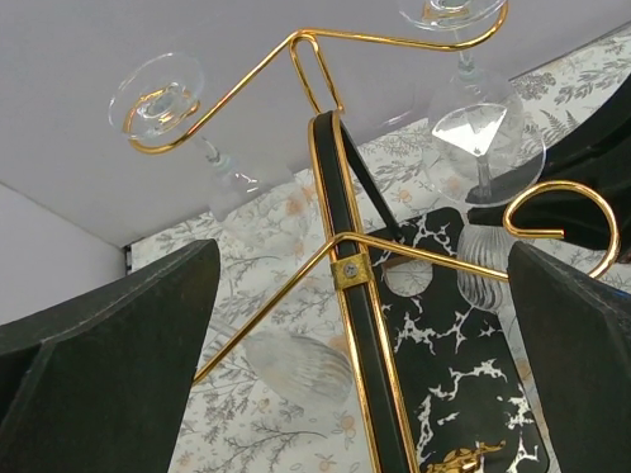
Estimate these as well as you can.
What is the remaining forward travel for the fingers to reach the floral cloth at x=247, y=441 (cm)? Leave out the unit.
4.2
How far must I translate sideways so my jaws align with the floral cloth at x=247, y=441 (cm)? Leave out the unit. Positive means right.
-11.9
